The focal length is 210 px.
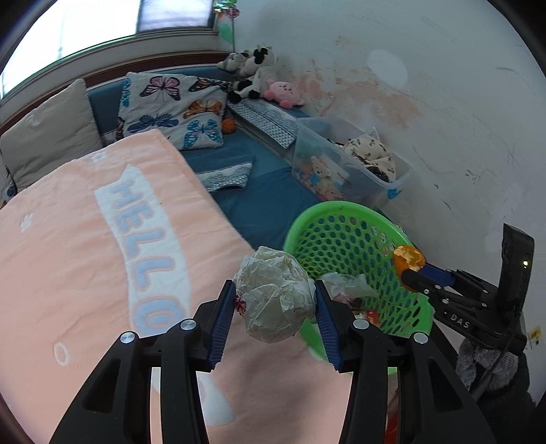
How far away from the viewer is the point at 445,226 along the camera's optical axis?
649 mm

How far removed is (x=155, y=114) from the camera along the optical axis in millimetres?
786

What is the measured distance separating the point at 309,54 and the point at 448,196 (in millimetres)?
942

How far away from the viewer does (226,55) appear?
1093mm

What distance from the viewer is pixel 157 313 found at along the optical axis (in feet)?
0.593

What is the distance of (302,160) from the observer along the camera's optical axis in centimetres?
78.9

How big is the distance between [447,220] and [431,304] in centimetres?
74.1

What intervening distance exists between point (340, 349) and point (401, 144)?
0.891 m

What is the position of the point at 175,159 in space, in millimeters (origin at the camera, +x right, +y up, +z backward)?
(-176, 132, -337)

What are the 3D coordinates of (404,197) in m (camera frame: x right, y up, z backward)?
(0.568, 0.148, -0.768)

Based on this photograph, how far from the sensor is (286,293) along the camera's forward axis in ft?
0.347

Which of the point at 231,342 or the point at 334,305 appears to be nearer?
the point at 334,305

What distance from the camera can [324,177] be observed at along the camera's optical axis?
73.3 centimetres

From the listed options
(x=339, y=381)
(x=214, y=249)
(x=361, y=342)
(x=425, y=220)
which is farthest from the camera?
(x=425, y=220)

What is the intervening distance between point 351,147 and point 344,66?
0.452m

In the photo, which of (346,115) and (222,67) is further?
(222,67)

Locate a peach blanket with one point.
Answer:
(78,259)

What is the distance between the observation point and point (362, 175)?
1.964 feet
